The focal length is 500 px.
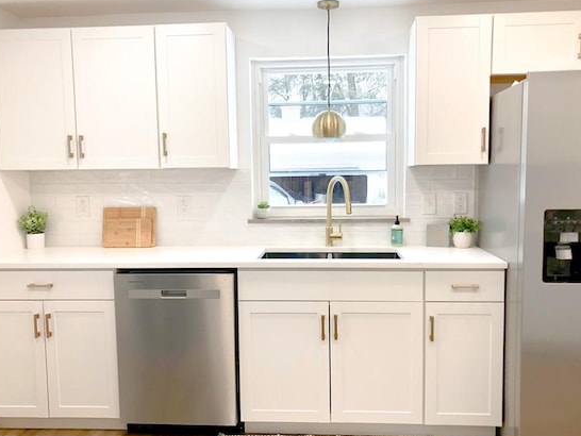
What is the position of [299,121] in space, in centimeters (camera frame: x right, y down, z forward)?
(6, -60, 315)

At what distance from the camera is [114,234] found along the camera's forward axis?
305 centimetres

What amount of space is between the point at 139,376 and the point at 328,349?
96cm

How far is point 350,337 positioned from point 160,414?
1.04 m

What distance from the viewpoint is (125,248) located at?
118 inches

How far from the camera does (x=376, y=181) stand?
3135 mm

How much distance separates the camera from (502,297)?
2352 mm

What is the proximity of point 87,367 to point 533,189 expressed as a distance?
2289 mm

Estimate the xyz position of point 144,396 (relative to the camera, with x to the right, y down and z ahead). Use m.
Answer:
(-0.74, 0.90, 2.49)

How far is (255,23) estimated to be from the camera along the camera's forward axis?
2.98 meters

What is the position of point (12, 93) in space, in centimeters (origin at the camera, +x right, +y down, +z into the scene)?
(-154, -69, 278)

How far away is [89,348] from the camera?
2529 millimetres

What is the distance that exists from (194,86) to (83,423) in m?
1.90

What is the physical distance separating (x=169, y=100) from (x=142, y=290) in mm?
1045

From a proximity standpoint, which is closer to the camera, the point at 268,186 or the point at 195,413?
the point at 195,413

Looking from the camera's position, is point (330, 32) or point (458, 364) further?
point (330, 32)

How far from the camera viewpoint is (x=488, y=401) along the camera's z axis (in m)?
2.40

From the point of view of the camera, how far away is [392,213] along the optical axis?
3112mm

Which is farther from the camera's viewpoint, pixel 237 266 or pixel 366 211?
pixel 366 211

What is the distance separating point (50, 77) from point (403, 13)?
6.64ft

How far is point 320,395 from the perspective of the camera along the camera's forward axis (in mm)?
2464
